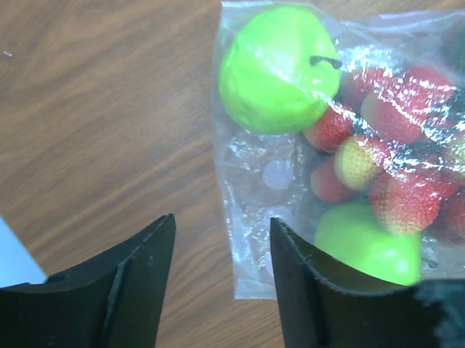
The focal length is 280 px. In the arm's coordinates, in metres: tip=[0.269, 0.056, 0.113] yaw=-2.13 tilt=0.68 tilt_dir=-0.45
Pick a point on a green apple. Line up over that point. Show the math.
Green apple: at (280, 75)
Spot straight below the gripper: (236, 184)
Gap right in the picture: about 0.030 m
Gap up in the picture: about 0.079 m
Picture right, in the arm's axes = (cos(yaw), sin(yaw)) = (cos(-2.13), sin(-2.13)) = (-0.531, -0.848)
Picture up, in the arm's axes = (-sin(yaw), cos(yaw)) = (0.848, -0.531)
Move = gap right * picture right + gap up * picture up = 0.030 * (-0.531, -0.848) + 0.079 * (0.848, -0.531) = (0.051, -0.067) m
Goal = tip + move = (0.269, 0.056) + (0.051, -0.067) = (0.320, -0.011) m
Distance to move = sqrt(0.051^2 + (-0.067)^2) = 0.084 m
Already lined up (within 0.02 m)? 0.084 >= 0.02, so no
